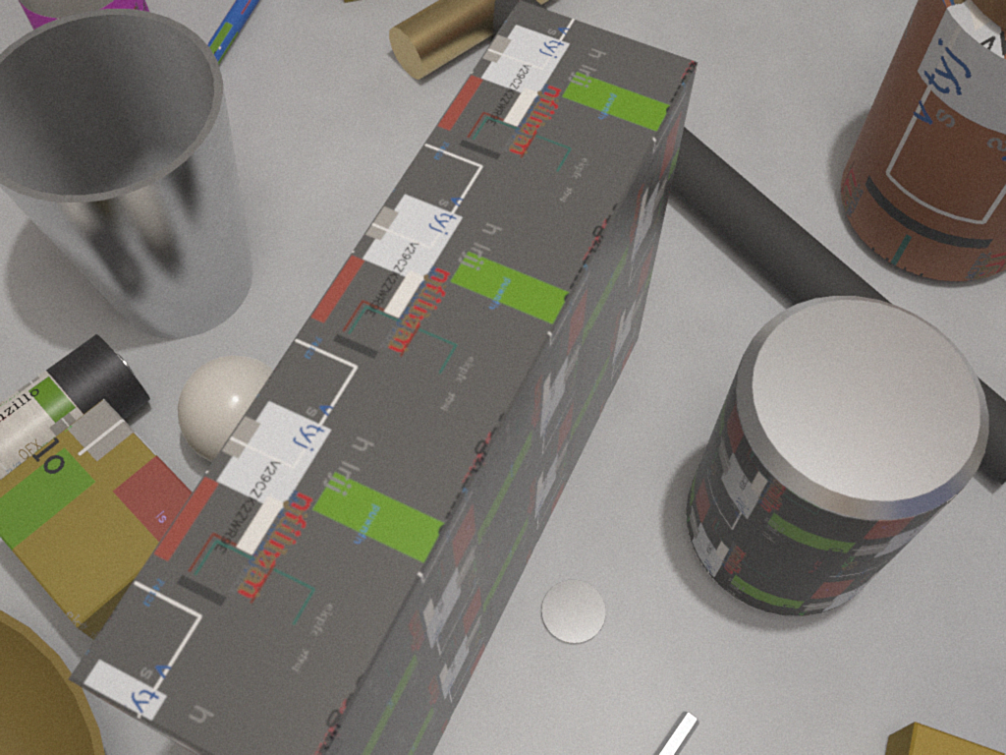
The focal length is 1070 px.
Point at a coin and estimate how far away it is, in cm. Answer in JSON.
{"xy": [573, 611], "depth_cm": 39.4}
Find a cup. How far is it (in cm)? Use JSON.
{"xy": [117, 133], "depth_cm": 42.8}
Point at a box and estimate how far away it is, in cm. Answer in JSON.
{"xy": [89, 513], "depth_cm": 36.2}
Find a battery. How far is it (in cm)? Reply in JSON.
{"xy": [65, 399], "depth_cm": 40.3}
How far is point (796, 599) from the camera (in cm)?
37.2
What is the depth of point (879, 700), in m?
0.381
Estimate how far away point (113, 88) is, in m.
0.412
